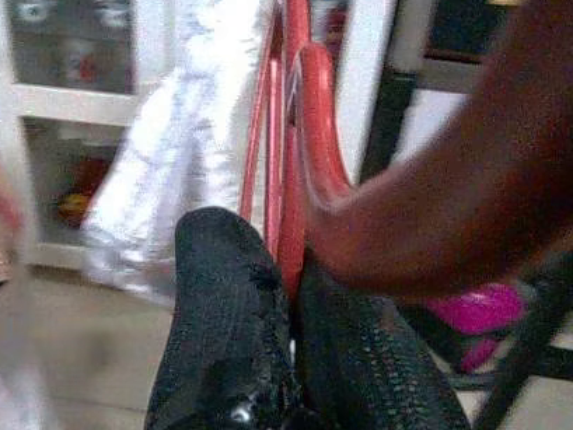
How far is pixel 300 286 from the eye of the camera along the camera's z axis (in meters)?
0.08

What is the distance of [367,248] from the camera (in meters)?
0.06

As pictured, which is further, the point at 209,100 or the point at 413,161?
the point at 209,100

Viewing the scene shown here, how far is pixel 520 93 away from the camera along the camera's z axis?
0.157 feet

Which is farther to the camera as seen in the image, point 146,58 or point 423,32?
point 146,58

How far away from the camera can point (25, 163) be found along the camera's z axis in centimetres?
106.5

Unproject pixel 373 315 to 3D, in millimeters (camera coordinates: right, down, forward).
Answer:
(10, 12, 67)

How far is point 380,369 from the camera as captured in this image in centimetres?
6.4

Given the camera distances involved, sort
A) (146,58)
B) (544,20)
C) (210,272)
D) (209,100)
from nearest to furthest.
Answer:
1. (544,20)
2. (210,272)
3. (209,100)
4. (146,58)

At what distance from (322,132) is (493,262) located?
1.28 inches

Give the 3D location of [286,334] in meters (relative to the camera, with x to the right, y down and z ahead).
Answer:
(0.000, 0.014, 0.069)

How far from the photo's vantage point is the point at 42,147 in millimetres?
1093

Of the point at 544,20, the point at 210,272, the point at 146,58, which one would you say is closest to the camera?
the point at 544,20

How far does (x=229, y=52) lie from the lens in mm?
386

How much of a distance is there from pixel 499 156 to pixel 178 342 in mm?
40

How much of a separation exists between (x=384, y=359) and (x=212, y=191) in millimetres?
350

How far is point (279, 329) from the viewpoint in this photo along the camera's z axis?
67 millimetres

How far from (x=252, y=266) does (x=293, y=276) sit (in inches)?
0.53

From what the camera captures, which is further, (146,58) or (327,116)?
(146,58)

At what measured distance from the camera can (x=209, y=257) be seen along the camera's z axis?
77 millimetres

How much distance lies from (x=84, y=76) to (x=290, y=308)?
3.482 ft

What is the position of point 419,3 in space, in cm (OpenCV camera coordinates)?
(10.7, -17.1, 46.2)
